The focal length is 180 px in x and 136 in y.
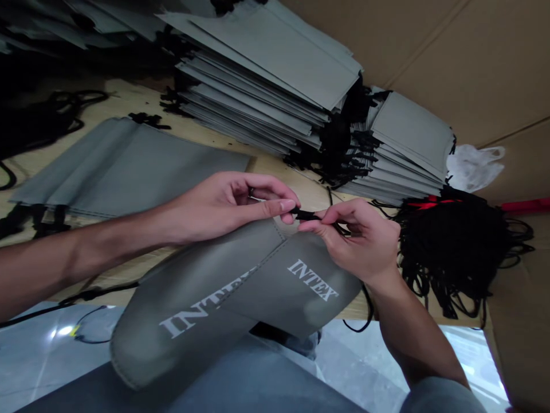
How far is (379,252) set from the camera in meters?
0.155

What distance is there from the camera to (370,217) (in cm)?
14.9

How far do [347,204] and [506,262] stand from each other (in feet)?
1.459

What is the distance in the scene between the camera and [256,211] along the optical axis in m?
0.164

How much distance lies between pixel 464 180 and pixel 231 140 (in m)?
0.584

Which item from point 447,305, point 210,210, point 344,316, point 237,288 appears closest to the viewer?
point 210,210

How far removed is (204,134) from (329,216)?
286 mm

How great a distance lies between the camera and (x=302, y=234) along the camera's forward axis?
206 mm

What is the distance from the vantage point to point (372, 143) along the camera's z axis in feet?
0.922

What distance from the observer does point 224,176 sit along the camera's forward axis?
175 mm

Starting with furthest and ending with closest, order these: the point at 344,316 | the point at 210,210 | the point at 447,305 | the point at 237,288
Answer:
the point at 447,305
the point at 344,316
the point at 237,288
the point at 210,210

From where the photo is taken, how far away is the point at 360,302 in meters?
0.262

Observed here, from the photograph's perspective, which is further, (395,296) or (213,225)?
(395,296)

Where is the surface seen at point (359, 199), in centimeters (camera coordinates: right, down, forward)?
(7.8, -0.8, 15.7)

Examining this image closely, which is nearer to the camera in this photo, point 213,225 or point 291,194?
point 213,225

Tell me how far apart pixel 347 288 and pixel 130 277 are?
0.261m

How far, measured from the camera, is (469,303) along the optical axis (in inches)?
11.52

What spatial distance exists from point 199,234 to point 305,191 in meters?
0.212

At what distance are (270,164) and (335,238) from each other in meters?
0.215

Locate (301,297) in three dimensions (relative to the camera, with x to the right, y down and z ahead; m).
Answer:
(0.033, 0.152, 0.223)

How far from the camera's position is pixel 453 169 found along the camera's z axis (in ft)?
1.315

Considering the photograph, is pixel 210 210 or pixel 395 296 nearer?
pixel 210 210

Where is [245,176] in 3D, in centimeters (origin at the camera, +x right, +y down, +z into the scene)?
(-2.8, -3.8, 18.1)
